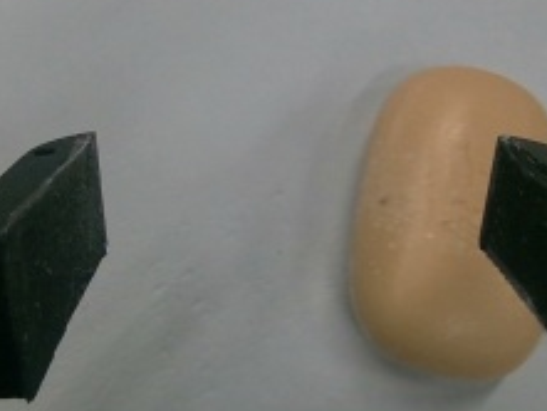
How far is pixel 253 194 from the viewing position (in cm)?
17.0

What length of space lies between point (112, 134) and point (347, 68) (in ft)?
0.271

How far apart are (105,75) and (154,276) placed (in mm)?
70

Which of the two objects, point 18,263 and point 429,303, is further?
point 429,303

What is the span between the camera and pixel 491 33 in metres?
0.192

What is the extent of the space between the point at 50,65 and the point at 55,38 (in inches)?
0.42

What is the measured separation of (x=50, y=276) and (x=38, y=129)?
0.103 metres

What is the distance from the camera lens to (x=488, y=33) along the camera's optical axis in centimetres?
19.2

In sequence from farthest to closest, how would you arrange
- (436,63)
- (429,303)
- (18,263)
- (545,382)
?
1. (436,63)
2. (545,382)
3. (429,303)
4. (18,263)

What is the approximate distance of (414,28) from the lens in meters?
0.191

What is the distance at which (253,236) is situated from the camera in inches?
6.55

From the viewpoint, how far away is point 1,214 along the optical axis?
0.073 m

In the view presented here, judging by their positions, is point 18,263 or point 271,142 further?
point 271,142

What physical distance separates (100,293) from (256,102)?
7.8cm

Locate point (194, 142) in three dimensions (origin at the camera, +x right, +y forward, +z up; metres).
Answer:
(-0.026, 0.173, 0.021)

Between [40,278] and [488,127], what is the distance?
0.126 m

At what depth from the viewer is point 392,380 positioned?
6.24 inches

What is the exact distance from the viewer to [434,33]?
0.190m

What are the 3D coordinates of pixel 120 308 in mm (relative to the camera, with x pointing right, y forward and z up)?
(-45, 158, -30)

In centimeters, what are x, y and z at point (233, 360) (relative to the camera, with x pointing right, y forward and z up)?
(-1.1, 15.7, -4.4)

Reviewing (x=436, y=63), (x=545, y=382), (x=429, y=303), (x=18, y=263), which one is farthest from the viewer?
(x=436, y=63)

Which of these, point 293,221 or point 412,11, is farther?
point 412,11

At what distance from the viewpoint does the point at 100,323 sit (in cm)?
15.7
